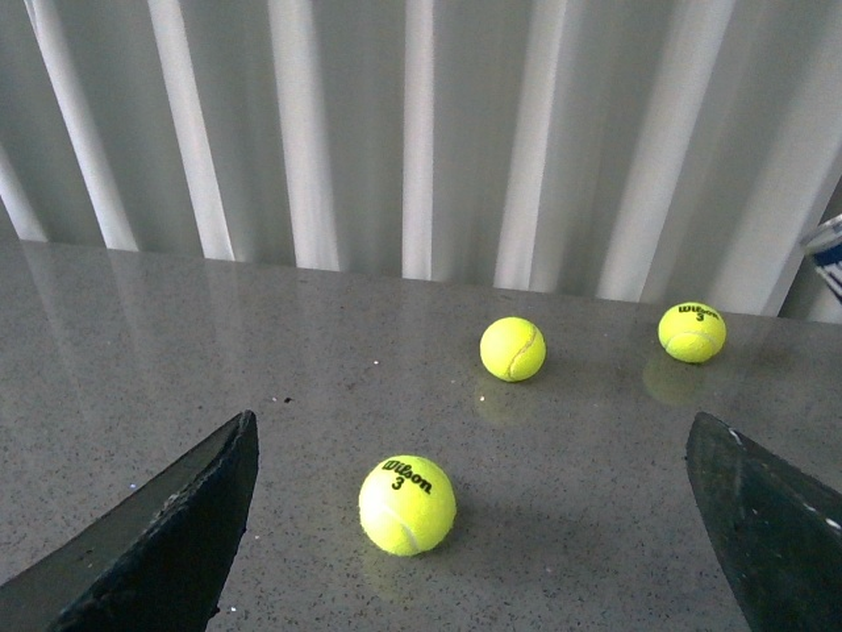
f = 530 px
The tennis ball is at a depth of 34 cm.
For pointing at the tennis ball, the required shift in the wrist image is down.
